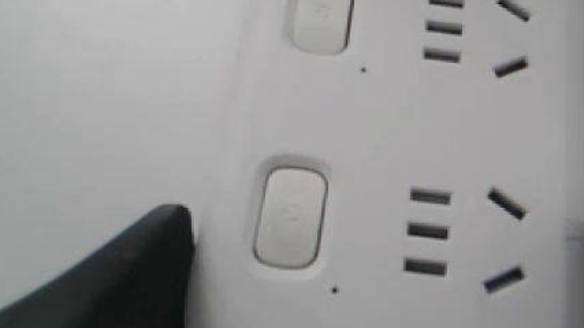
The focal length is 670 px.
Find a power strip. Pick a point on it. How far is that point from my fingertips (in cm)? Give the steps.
Where the fingertips would meet: at (395, 277), depth ≈ 12.0 cm
Power strip: at (386, 282), depth ≈ 10.6 cm
Ahead = object depth - fingertip depth = 10.6 - 12.0 = -1.4 cm
Right of the fingertips ≈ -0.2 cm
Down from the fingertips ≈ -0.3 cm
Straight-line distance = sqrt(ahead^2 + right^2 + down^2) = sqrt((-1.4)^2 + (-0.2)^2 + (-0.3)^2) = 1.4 cm
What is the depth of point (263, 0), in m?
0.124
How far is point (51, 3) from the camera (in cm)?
16.3
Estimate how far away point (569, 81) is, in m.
0.123
